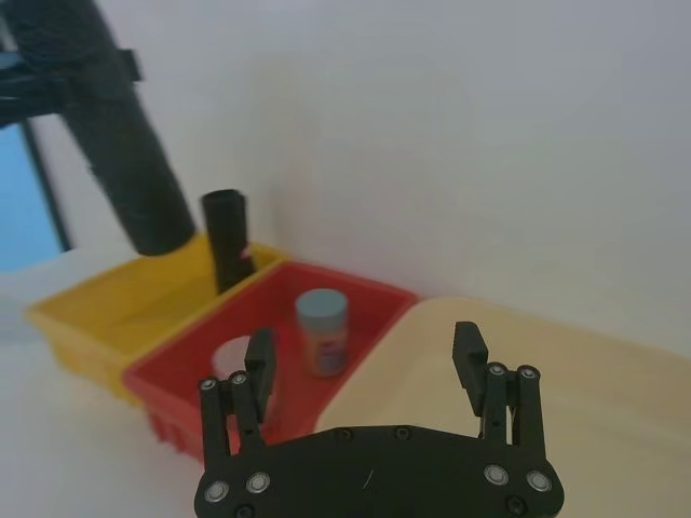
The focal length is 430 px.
1. dist the spot at [581, 339] to the spot at [278, 218], in centimetres? No need to be exact. Return JSON.
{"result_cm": 36}
2. how far is it the spot at [239, 216] to the spot at [43, 31]
Give it in centimetres. No need to be exact. Return JSON.
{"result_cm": 27}
3. Estimate how far from the lens the spot at [239, 216] is. Give it in centimetres. No need to be exact. Return JSON.
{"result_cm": 46}
4. From where this photo was taken, how far away is the spot at [227, 291], in centimetres? No need to be exact. Return JSON.
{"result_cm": 46}
5. i need the depth for the spot at [43, 31]
Give it in centimetres. No need to be exact. Return JSON.
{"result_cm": 21}
6. Find the depth of the spot at [278, 218]. Give it in centimetres. No need to be exact. Return JSON.
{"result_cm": 53}
7. depth of the spot at [17, 206]
Give it in centimetres. No need to be exact. Return JSON.
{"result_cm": 88}
